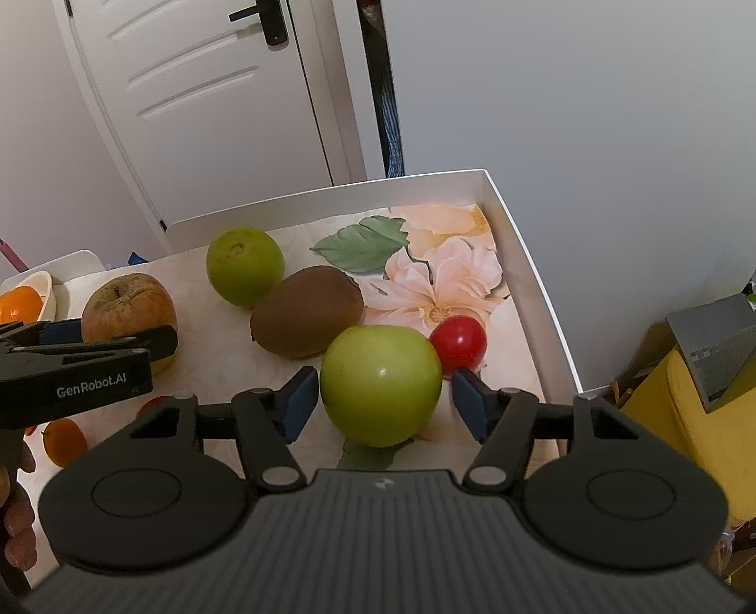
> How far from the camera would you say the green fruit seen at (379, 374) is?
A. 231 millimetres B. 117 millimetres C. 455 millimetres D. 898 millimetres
B
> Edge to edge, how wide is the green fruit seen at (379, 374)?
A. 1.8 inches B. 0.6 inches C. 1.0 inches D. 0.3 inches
A
